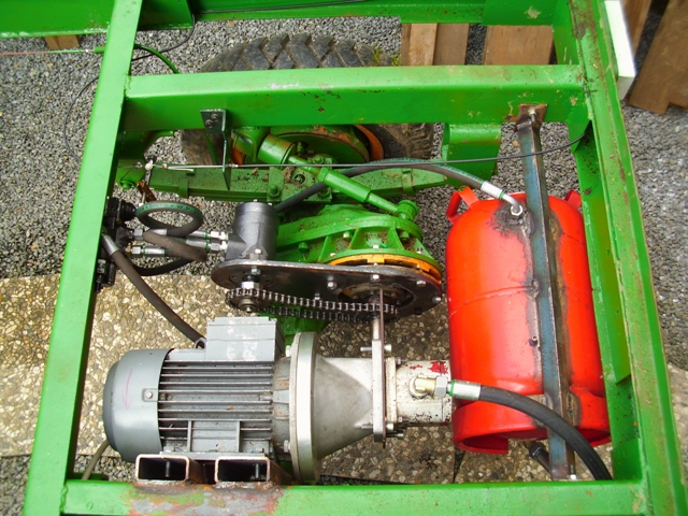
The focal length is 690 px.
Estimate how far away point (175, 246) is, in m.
1.224
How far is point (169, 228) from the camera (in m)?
1.262
